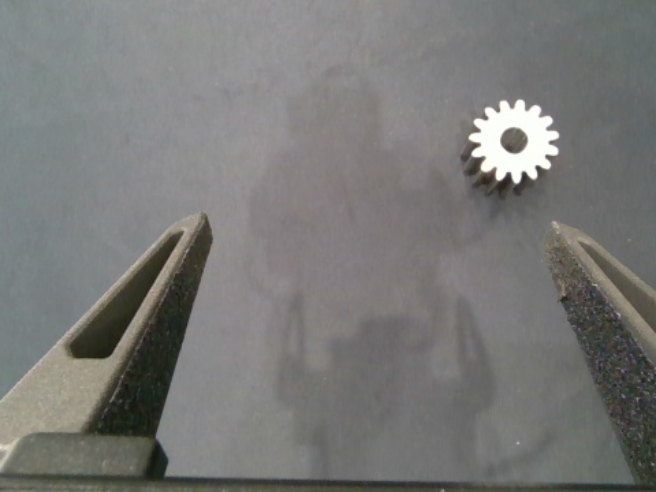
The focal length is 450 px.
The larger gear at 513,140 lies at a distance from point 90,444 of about 10.4 inches.
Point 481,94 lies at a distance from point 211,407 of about 10.6 inches.
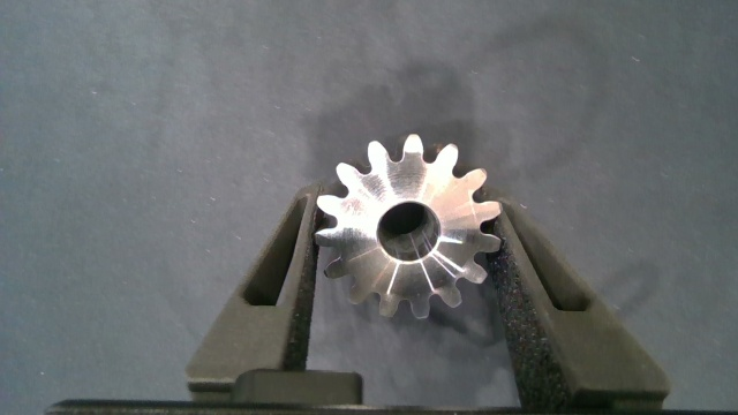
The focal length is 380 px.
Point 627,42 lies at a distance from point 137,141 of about 7.1 inches.
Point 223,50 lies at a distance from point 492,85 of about 3.8 inches.
